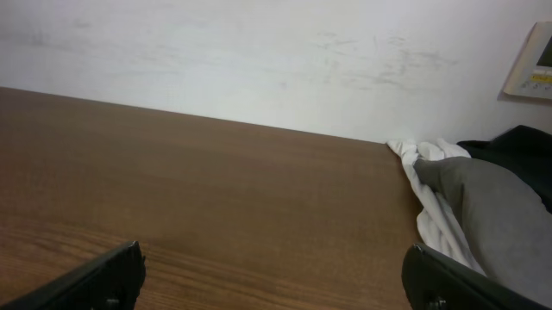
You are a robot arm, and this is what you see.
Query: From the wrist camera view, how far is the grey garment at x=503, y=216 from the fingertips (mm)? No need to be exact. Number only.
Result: 324
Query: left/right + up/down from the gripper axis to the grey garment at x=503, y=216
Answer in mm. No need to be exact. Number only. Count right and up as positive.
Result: [247, -115]
